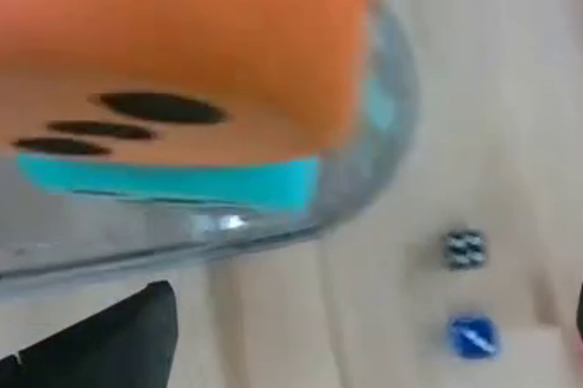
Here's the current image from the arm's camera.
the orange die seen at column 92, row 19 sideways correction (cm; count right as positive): -3.4
